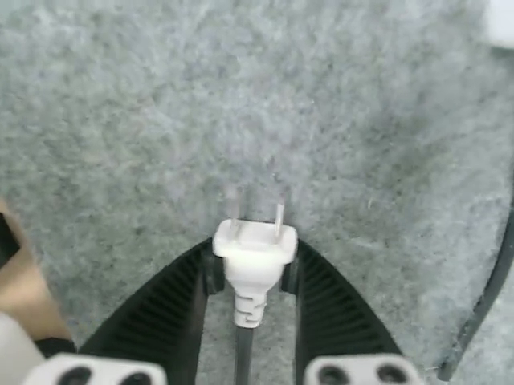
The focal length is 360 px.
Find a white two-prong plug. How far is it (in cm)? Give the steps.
Pixel: (255, 250)
Endpoints: (213, 240), (281, 274)
Size in pixels = √((281 - 213)² + (274 - 240)²) = 76 px
Real size ≈ 2.4 cm
Depth = focal length × real size / size in pixels = 360 × 2.4 / 76 = 11.4 cm
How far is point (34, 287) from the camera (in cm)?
12.2
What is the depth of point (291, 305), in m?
0.134
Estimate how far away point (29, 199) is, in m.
0.108
